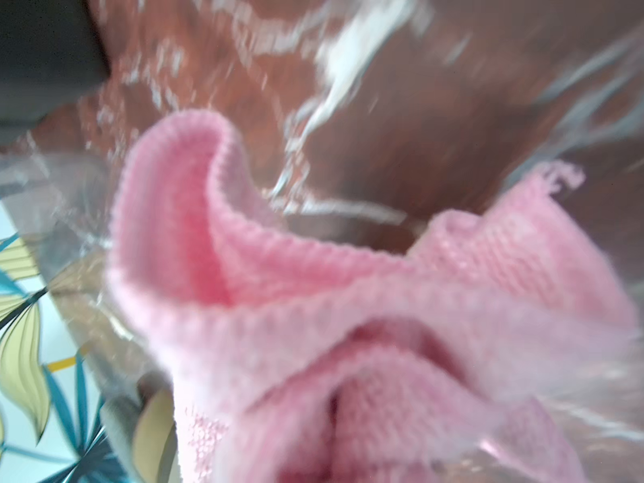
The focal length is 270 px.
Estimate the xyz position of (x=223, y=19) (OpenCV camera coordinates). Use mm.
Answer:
(-39, -82, 109)

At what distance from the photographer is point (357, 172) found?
0.099 m

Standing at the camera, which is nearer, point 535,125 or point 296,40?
point 535,125

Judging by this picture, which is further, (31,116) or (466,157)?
(31,116)

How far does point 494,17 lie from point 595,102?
0.031m

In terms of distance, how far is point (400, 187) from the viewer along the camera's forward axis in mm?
93

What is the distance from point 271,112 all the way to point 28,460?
717 millimetres

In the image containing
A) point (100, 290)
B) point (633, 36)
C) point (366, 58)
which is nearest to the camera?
point (633, 36)

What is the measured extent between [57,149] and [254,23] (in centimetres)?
24.1

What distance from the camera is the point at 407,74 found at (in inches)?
3.15

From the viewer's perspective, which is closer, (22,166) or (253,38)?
(253,38)

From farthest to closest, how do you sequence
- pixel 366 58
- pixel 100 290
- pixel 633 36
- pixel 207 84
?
pixel 100 290, pixel 207 84, pixel 366 58, pixel 633 36

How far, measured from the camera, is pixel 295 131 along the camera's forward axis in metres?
0.108

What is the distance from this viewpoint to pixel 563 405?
3.41 inches

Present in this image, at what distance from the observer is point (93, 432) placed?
554mm

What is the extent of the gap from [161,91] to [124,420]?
36.6 cm

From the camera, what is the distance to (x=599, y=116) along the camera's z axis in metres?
0.060

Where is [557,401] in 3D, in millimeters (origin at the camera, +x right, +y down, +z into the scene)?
(80, 51, 87)

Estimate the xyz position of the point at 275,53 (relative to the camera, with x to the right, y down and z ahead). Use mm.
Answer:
(-17, -65, 101)

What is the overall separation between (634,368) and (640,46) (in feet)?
0.258

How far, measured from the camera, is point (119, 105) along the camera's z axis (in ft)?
0.555

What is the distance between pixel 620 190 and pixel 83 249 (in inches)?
15.39

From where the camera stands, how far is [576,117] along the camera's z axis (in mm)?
63
